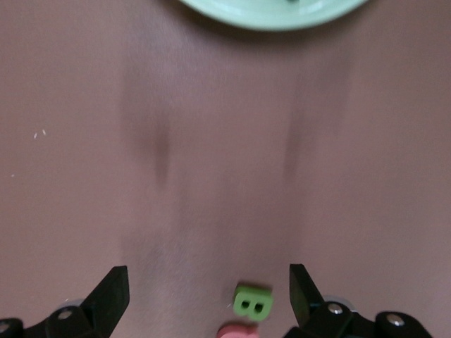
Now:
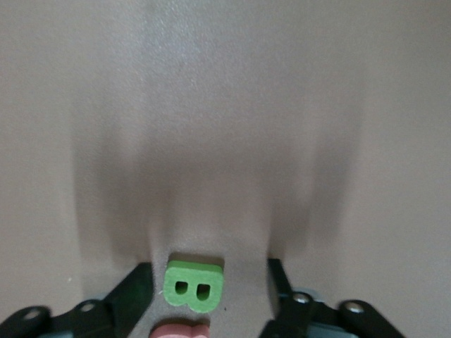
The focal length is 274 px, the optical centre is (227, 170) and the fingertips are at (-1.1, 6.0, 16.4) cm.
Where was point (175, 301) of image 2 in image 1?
[239, 313]
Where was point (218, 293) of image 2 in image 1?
[268, 309]
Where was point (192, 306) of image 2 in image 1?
[250, 316]
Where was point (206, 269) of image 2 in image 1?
[261, 294]
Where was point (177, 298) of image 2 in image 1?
[241, 311]
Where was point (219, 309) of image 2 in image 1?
[265, 318]
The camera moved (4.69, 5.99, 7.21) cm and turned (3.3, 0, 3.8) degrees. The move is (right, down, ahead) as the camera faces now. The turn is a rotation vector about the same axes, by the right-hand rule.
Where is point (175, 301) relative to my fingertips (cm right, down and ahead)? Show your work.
Match in image 1: (239, 313)
Lens distortion: small
With the camera's turn undone = (239, 313) rotated by (-3.3, 0, -3.8) degrees = (250, 333)
Parallax in x = 250 - 175 = 75 px
Pixels from centre = 250 - 227 = 23 px
Depth = (focal length · move right - pixels from centre · move ahead) / parallax = (274 · 4.69 - 23 · 7.21) / 75 = (1285.06 - 165.83) / 75 = 1119.23 / 75 = 14.9 cm
Right of the camera = (x - centre x) · depth / focal length = (175 - 227) · 14.9 / 274 = -2.8 cm
Down from the camera = (y - centre y) · depth / focal length = (301 - 170) · 14.9 / 274 = 7.1 cm
Offset = (right, down, depth) - fingertips = (-2.8, 7.1, 14.9) - (-1.1, 6.0, 16.4) = (-1.7, 1.1, -1.5) cm
If I closed now, would that point be between the fingertips? maybe
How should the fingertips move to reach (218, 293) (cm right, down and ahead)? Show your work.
Match in image 1: (268, 309)
Lens distortion: small
With the camera's turn undone = (268, 309) rotated by (-3.3, 0, -3.8) degrees = (279, 326)
Parallax in x = 279 - 218 = 61 px
Pixels from centre = 279 - 227 = 52 px
Depth = (focal length · move right - pixels from centre · move ahead) / parallax = (274 · 4.69 - 52 · 7.21) / 61 = (1285.06 - 374.92) / 61 = 910.14 / 61 = 14.9 cm
Right of the camera = (x - centre x) · depth / focal length = (218 - 227) · 14.9 / 274 = -0.5 cm
Down from the camera = (y - centre y) · depth / focal length = (293 - 170) · 14.9 / 274 = 6.7 cm
Offset = (right, down, depth) - fingertips = (-0.5, 6.7, 14.9) - (-1.1, 6.0, 16.4) = (0.6, 0.7, -1.5) cm
If I closed now, would that point be between the fingertips? yes
